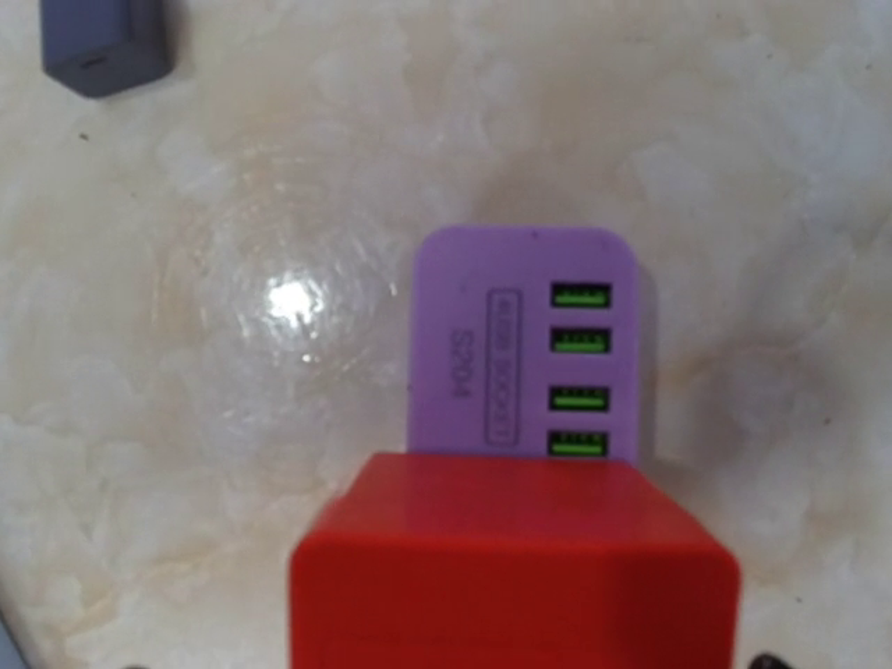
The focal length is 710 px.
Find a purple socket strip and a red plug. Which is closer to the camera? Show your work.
Purple socket strip: pixel (524, 319), depth ~ 14.7 cm
Red plug: pixel (450, 563), depth ~ 8.5 cm
Comparison: 8.5 < 14.7
Answer: red plug
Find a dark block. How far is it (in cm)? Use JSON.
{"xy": [103, 45], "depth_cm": 16.2}
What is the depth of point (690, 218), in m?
0.175
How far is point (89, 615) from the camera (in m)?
0.186
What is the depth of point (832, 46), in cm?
17.3
